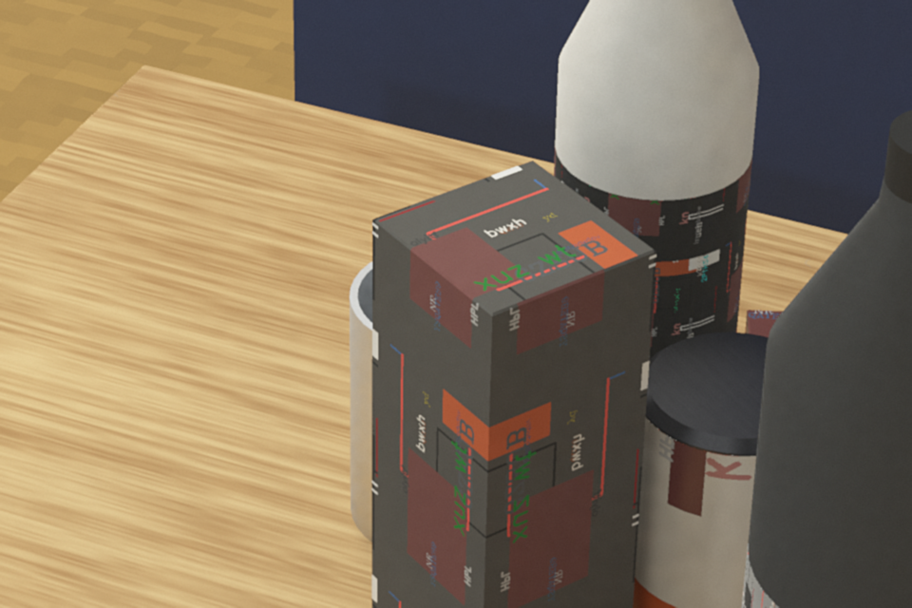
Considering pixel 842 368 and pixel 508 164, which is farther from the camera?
pixel 508 164

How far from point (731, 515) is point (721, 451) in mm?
29

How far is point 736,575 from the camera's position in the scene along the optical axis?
1.09 metres

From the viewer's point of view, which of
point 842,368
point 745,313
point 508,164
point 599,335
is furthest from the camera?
point 508,164

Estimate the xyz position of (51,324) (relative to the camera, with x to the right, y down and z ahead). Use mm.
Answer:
(-177, 9, 1300)

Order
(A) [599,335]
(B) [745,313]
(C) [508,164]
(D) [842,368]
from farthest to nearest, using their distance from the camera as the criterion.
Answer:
(C) [508,164] → (B) [745,313] → (A) [599,335] → (D) [842,368]

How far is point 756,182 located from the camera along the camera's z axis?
1610 millimetres

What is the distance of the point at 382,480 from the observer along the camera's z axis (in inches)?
42.85

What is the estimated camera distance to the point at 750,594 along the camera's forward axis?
0.93 m

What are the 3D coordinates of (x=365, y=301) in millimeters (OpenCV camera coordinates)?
(-35, -1, 1158)

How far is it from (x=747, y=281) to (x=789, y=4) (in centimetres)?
25.6

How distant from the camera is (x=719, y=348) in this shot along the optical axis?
1104 mm

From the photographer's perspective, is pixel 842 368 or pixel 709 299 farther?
pixel 709 299

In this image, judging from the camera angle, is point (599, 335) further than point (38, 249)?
No

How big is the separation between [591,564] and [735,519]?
0.181 feet

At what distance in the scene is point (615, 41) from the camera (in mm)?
1093

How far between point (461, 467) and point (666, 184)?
0.15m

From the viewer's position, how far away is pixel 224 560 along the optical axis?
1169 mm

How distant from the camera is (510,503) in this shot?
3.397ft

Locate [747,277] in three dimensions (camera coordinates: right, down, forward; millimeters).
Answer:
(132, -12, 1339)

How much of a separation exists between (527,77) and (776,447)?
767 mm

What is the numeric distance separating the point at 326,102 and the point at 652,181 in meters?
0.61

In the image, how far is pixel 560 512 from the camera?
1055 millimetres
